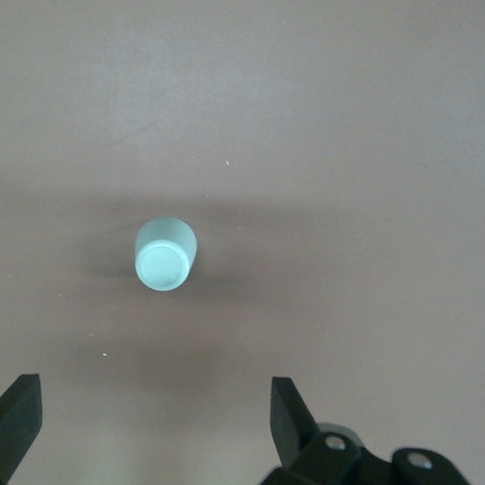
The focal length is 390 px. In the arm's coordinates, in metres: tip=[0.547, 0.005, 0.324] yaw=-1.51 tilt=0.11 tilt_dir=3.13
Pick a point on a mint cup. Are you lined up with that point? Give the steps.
Mint cup: at (165, 254)
Where the gripper would land: (175, 248)
Gap right in the image ≈ -0.010 m
Gap up in the image ≈ -0.005 m
Image right, in the arm's axes = (cos(yaw), sin(yaw)) = (cos(-1.51), sin(-1.51)) = (0.061, -0.998)
Image up, in the arm's axes = (-sin(yaw), cos(yaw)) = (0.998, 0.061)
Move = gap right × image right + gap up × image up = -0.010 × (0.061, -0.998) + (-0.005) × (0.998, 0.061) = (-0.006, 0.010) m
Target = tip + move = (0.547, 0.005) + (-0.006, 0.010) = (0.541, 0.015) m
Length of the move = √((-0.006)² + 0.010²) = 0.012 m
Lined up (within 0.02 m)? 0.012 < 0.02, so yes
